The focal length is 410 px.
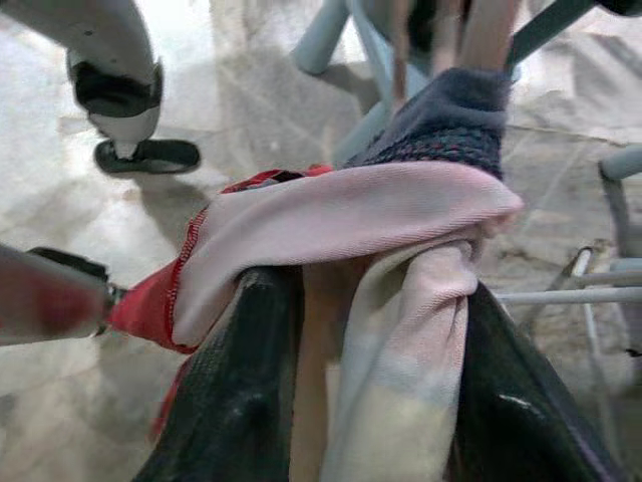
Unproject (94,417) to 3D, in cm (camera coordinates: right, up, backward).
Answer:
(-37.1, -29.6, -66.2)

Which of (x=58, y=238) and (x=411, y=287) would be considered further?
(x=58, y=238)

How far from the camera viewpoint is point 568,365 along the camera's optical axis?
3.034ft

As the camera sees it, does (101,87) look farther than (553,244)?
No

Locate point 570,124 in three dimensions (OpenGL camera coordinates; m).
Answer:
(0.661, 0.298, -1.062)

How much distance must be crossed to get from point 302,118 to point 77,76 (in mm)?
513

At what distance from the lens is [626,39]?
1184 mm

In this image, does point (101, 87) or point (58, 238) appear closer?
point (101, 87)

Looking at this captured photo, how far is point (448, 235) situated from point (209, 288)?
5.1 centimetres

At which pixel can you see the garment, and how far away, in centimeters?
[372, 206], 7.4 centimeters

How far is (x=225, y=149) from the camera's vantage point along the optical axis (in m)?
0.810

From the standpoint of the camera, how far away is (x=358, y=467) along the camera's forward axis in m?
0.062

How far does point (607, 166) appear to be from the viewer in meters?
1.048

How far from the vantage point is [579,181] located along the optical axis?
3.404ft

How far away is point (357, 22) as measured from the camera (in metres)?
0.666

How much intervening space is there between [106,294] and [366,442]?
0.470 metres

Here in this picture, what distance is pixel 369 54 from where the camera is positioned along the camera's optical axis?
660mm

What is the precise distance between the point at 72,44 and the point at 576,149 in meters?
1.131
